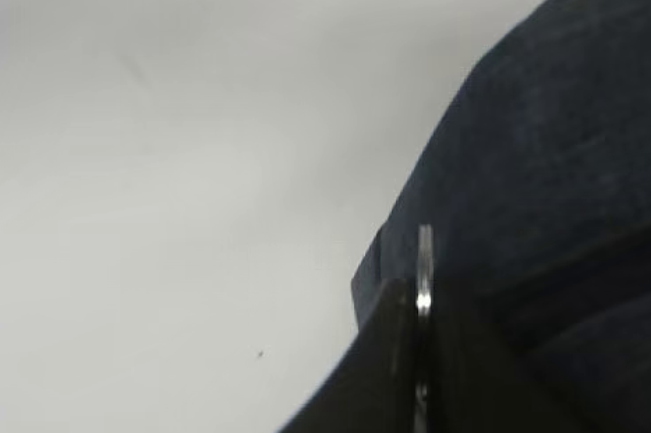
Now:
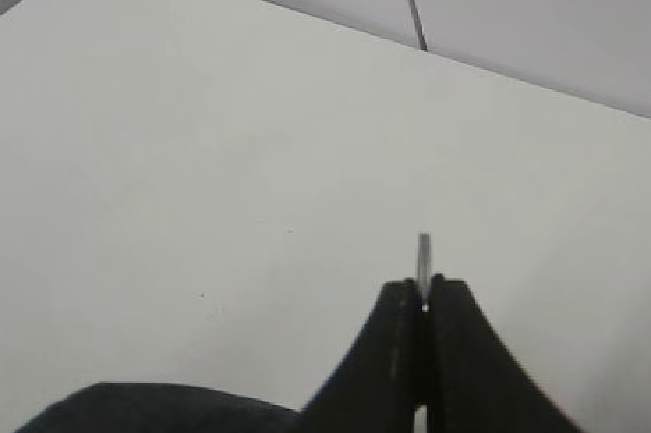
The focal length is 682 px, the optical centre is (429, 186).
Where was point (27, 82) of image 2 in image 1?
out of view
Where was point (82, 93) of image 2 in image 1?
out of view
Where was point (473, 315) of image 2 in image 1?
on the gripper
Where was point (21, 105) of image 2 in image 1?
out of view
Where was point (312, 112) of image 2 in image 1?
out of view
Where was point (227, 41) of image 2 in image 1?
out of view
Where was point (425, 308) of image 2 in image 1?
on the gripper
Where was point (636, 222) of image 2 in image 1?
out of view
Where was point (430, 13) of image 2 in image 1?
out of view
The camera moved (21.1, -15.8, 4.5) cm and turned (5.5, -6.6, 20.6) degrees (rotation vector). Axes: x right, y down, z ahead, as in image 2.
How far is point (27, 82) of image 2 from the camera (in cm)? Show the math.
Same point in image 1: out of view, so can't triangulate
Estimated depth ≈ 55.9 cm
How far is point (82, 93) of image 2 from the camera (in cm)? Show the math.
Same point in image 1: out of view, so can't triangulate
Estimated depth ≈ 53.2 cm
